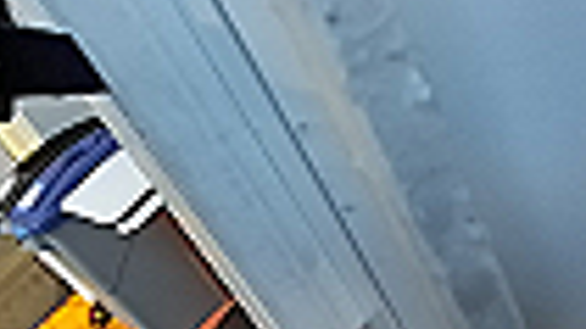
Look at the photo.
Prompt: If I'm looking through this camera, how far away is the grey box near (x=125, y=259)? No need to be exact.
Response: Around 137 cm.

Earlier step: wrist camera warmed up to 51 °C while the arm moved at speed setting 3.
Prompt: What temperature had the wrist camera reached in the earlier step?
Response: 51 °C

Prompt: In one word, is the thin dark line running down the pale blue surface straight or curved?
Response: Straight

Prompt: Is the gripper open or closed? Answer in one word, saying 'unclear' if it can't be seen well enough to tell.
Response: Unclear

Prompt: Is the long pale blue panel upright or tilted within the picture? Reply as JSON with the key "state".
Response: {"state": "tilted"}

